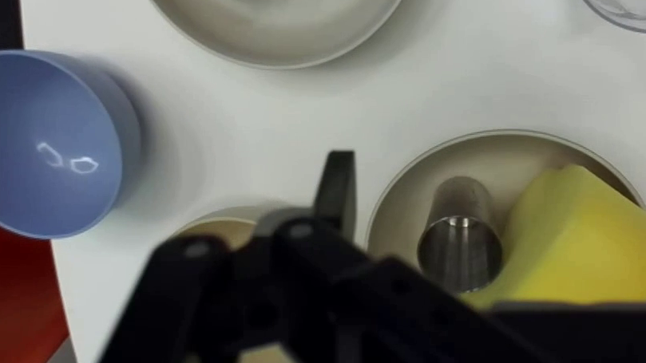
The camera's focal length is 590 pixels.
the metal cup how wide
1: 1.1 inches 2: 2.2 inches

2

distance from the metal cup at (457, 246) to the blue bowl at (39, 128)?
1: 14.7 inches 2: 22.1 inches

1

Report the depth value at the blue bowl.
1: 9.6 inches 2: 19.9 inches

2

